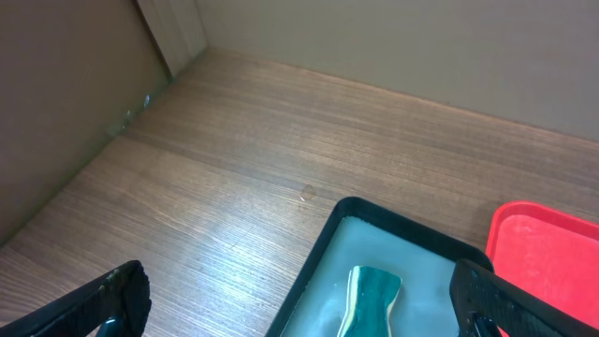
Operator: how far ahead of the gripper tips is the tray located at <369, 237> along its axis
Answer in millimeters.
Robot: Still 246 mm.
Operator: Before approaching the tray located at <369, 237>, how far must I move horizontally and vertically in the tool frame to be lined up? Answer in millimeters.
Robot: Go 90 mm right and 182 mm down.
